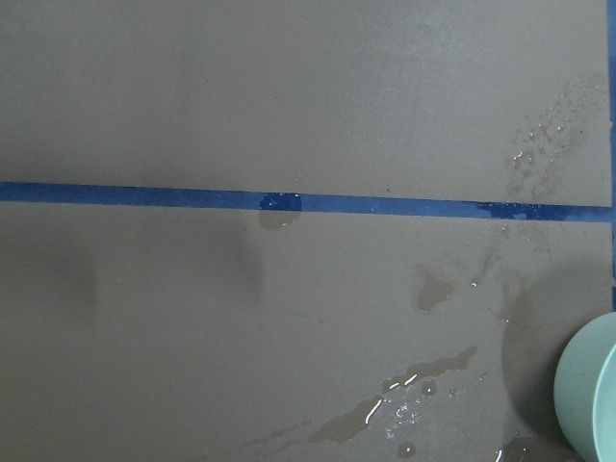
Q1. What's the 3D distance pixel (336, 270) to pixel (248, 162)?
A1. Roughly 77 millimetres

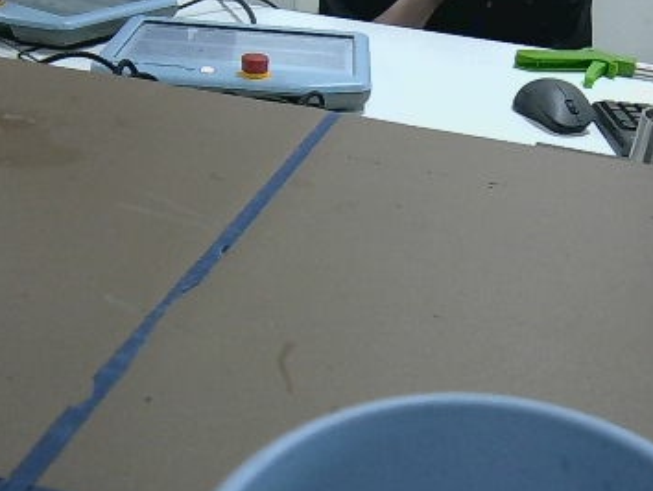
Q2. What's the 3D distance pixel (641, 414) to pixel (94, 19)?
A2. Roughly 894 millimetres

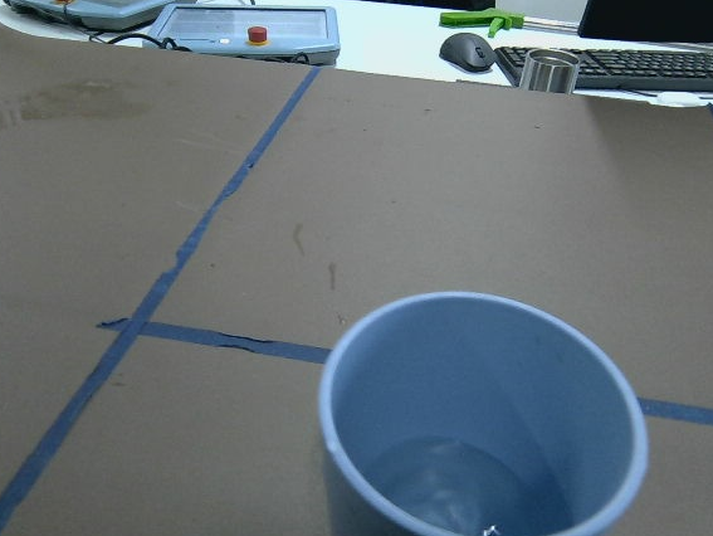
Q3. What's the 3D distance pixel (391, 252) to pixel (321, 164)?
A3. Roughly 122 millimetres

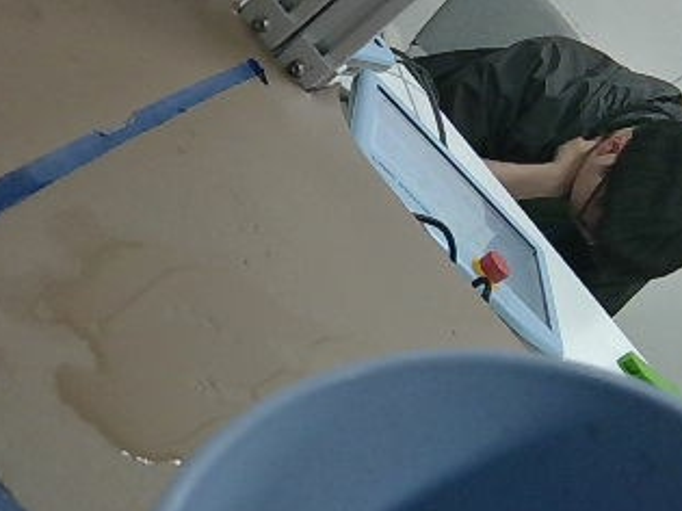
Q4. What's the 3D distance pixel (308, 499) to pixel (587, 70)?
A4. Roughly 1446 millimetres

